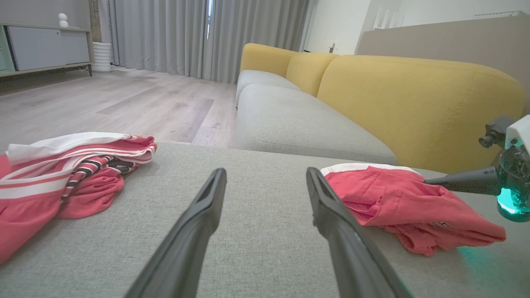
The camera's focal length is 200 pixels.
The breadth of the garment at 413,208 is about 3.1 in.
The garment at 413,208 and the yellow back cushion at 424,102 differ in depth, and the closer of them is the garment.
